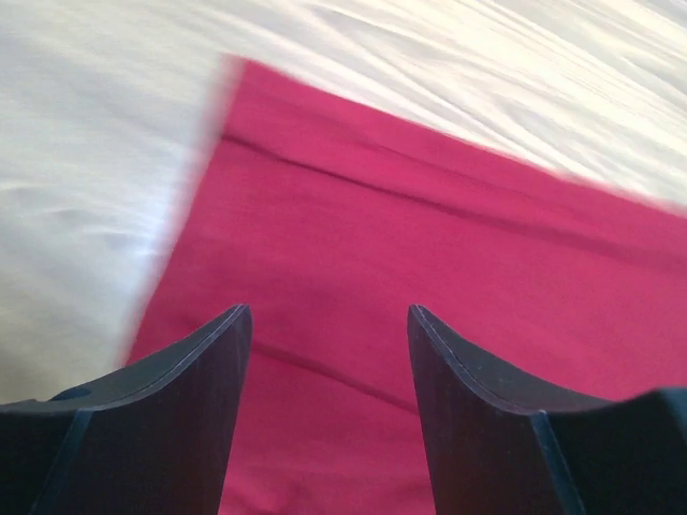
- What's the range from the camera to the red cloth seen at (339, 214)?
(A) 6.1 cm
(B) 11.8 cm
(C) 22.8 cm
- C
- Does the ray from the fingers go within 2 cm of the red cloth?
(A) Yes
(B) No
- B
